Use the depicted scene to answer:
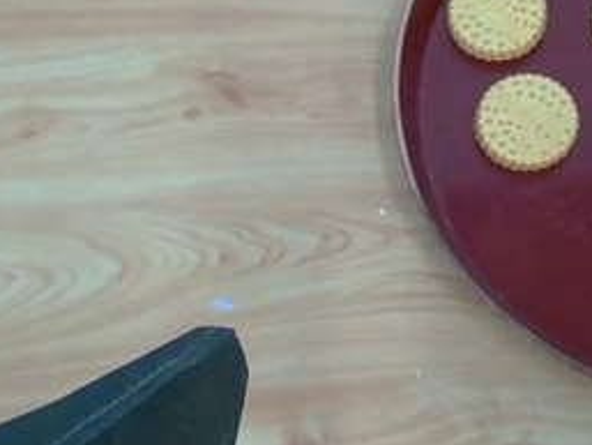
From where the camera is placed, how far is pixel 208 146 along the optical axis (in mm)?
487

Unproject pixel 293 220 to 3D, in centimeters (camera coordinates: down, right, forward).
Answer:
(-0.1, 0.1, 46.9)

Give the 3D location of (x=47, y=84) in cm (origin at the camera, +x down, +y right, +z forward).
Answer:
(-6.5, -11.3, 50.9)

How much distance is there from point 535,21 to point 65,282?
247 millimetres

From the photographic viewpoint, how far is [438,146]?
46.6 centimetres

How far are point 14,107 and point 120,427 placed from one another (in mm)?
415

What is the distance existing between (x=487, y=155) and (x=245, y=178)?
113 mm

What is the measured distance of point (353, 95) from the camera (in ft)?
1.591

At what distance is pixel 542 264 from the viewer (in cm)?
44.0

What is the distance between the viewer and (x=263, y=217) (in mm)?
471

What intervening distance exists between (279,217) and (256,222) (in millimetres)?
11

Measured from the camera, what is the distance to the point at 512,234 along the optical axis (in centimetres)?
44.7

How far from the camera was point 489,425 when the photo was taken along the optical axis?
425 mm

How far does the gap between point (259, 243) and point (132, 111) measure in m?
0.090

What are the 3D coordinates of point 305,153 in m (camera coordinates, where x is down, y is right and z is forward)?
(-0.032, 0.007, 0.479)

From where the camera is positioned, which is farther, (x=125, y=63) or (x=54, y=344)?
(x=125, y=63)

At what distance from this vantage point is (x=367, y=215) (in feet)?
1.523

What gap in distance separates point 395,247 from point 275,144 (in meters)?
0.076

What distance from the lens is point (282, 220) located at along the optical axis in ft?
1.540
